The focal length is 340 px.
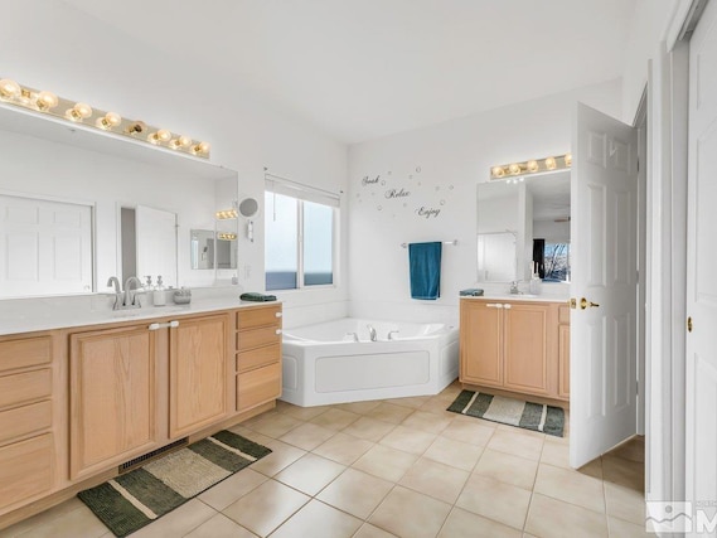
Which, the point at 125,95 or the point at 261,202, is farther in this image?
the point at 261,202

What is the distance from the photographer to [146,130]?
2.45 metres

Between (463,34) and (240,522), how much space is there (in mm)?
3057

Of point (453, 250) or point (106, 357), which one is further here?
point (453, 250)

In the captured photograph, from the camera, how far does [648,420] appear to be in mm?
1446

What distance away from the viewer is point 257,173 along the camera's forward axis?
3251 mm

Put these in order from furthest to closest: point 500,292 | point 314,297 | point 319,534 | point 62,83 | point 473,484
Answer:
point 314,297
point 500,292
point 62,83
point 473,484
point 319,534

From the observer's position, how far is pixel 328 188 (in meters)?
4.04

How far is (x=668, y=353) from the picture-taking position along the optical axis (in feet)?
4.17

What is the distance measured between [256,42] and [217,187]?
1142 mm

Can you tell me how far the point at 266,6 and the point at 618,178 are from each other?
2356 mm

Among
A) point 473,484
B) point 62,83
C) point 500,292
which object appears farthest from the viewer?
point 500,292

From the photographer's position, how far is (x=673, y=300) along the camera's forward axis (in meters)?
1.26

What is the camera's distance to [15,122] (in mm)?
1922

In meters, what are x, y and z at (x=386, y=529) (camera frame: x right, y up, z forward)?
(0.12, -1.13, 1.47)

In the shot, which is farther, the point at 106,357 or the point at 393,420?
the point at 393,420

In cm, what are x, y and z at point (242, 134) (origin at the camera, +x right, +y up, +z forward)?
(-104, 122, 312)

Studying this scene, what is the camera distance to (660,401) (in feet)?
4.18

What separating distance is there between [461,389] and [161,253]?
8.92 feet

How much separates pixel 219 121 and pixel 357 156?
1755 millimetres

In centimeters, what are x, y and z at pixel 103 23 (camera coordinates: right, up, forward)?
(-162, 157, 225)

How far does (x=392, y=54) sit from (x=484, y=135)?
54.4 inches

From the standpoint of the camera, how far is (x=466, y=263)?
3.51 metres
